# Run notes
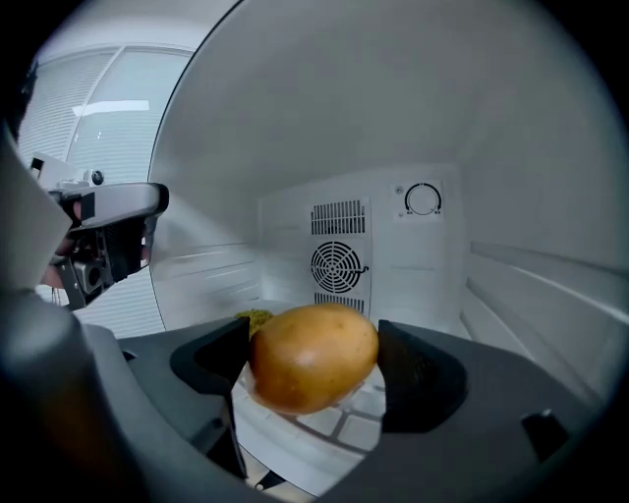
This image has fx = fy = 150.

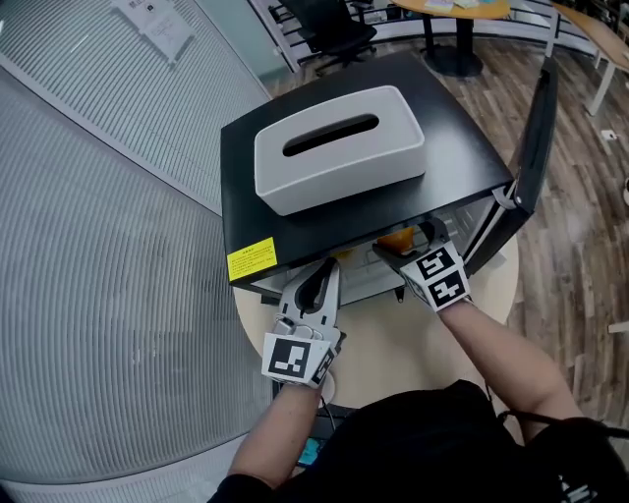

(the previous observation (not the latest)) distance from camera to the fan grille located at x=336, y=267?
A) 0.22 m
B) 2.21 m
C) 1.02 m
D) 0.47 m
A) 0.22 m

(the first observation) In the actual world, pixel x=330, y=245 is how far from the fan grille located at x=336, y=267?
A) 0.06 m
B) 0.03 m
B) 0.03 m

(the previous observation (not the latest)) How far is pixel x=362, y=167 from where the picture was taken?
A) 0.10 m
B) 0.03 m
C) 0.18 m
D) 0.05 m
C) 0.18 m

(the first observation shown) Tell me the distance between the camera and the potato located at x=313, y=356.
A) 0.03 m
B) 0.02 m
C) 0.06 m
C) 0.06 m

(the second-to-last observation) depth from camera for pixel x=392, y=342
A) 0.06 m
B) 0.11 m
A) 0.06 m

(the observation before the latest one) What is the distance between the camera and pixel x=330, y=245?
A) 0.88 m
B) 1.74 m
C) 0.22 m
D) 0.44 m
C) 0.22 m

